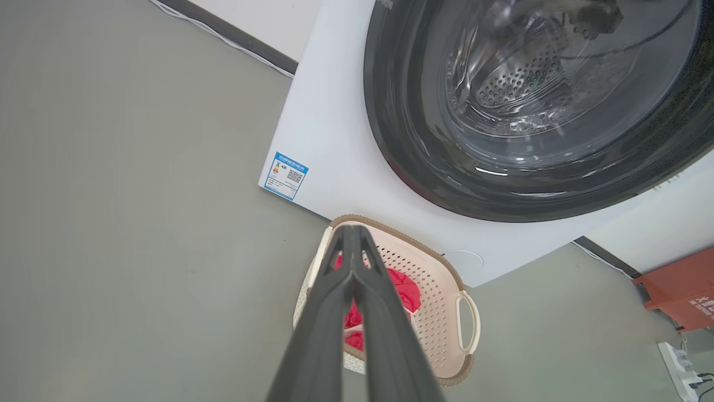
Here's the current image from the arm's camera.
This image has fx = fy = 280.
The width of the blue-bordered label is 2.6 inches.
